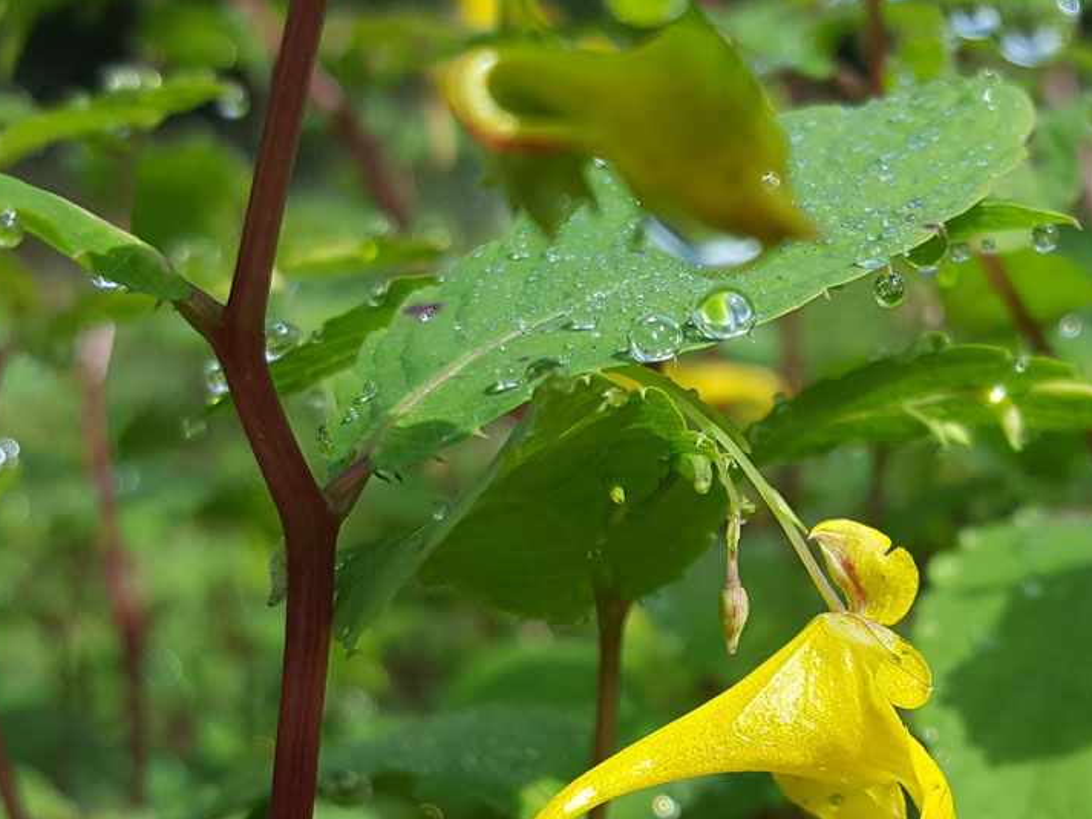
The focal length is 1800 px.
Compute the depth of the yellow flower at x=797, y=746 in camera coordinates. 4.4 in
